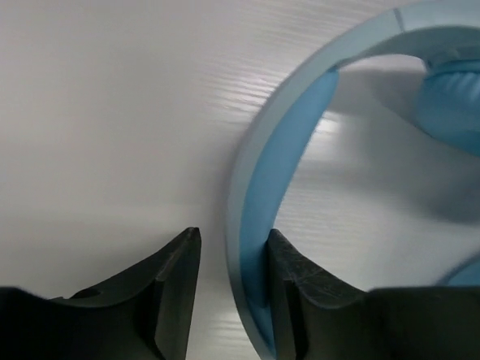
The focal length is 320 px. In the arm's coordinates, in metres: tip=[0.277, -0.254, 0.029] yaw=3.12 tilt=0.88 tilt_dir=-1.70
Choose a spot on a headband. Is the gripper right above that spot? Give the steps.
Headband: at (253, 269)
Going straight down, the gripper lands at: (230, 234)
Gap right in the image ≈ 0.007 m
Gap up in the image ≈ -0.010 m
Image right, in the arm's axes = (cos(yaw), sin(yaw)) = (cos(3.12), sin(3.12)) = (-1.000, 0.022)
Image up, in the arm's axes = (-sin(yaw), cos(yaw)) = (-0.022, -1.000)
Move = gap right × image right + gap up × image up = 0.007 × (-1.000, 0.022) + (-0.010) × (-0.022, -1.000) = (-0.007, 0.010) m
Goal = tip + move = (0.277, -0.254) + (-0.007, 0.010) = (0.270, -0.244) m
Length of the move = √((-0.007)² + 0.010²) = 0.012 m
Lined up (within 0.02 m)? 0.012 < 0.02, so yes
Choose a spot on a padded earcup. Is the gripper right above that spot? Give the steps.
Padded earcup: at (467, 97)
Going straight down, the gripper lands at: (230, 234)
Gap right in the image ≈ 0.085 m
Gap up in the image ≈ 0.055 m
Image right, in the arm's axes = (cos(yaw), sin(yaw)) = (cos(3.12), sin(3.12)) = (-1.000, 0.022)
Image up, in the arm's axes = (-sin(yaw), cos(yaw)) = (-0.022, -1.000)
Move = gap right × image right + gap up × image up = 0.085 × (-1.000, 0.022) + 0.055 × (-0.022, -1.000) = (-0.086, -0.053) m
Goal = tip + move = (0.277, -0.254) + (-0.086, -0.053) = (0.191, -0.307) m
Length of the move = √((-0.086)² + (-0.053)²) = 0.101 m
Lined up (within 0.02 m)? 0.101 ≥ 0.02, so no
